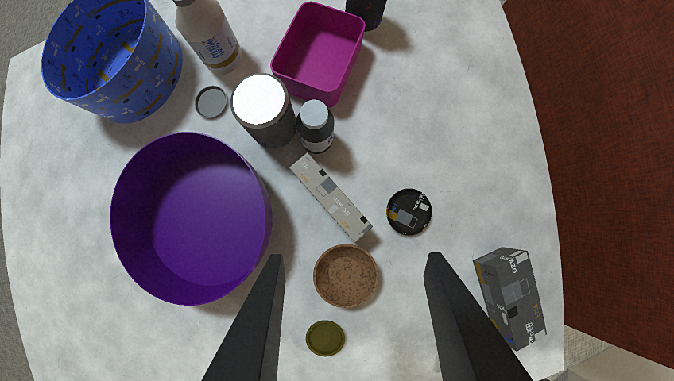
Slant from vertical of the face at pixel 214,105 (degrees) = 90
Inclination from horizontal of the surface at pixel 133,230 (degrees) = 85
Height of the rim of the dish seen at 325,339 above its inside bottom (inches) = 0.3
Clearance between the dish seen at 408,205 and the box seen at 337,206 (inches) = 1.1
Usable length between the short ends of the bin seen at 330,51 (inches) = 4.7
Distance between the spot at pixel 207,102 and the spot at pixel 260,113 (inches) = 6.7
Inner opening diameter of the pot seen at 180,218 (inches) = 8.1
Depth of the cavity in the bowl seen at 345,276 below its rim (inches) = 1.2
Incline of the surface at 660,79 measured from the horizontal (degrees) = 90
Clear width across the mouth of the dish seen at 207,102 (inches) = 1.9
